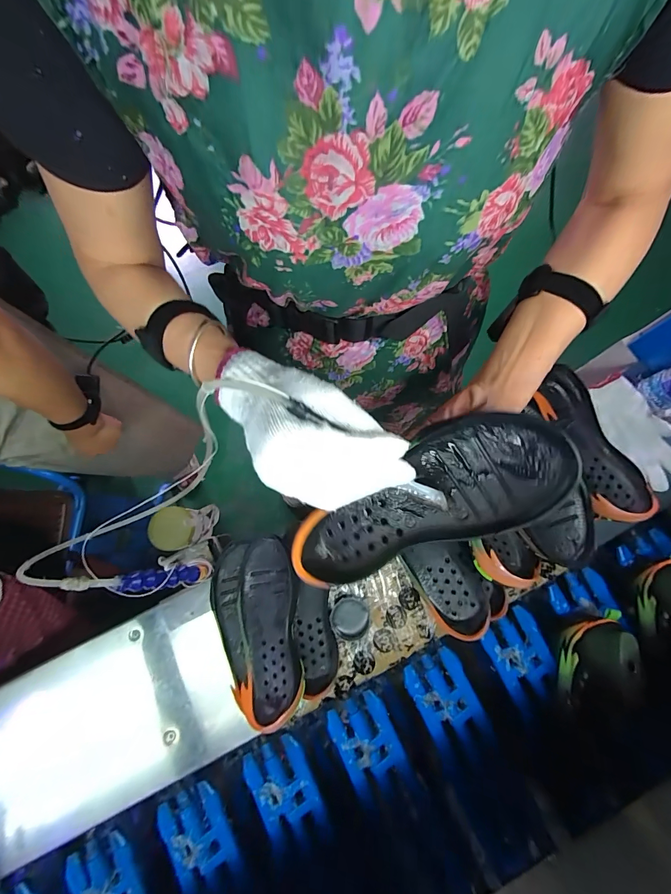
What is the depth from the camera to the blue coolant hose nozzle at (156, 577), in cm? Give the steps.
Edge pixels: (117, 586), (210, 571)
Real size parallel to the image plane ≈ 13.5 cm
Size in pixels = √((210 - 117)² + (586 - 571)²) = 94 px
Focal length ≈ 360 px
Depth = focal length × real size / size in pixels = 360 × 13.5 / 94 = 51.7 cm
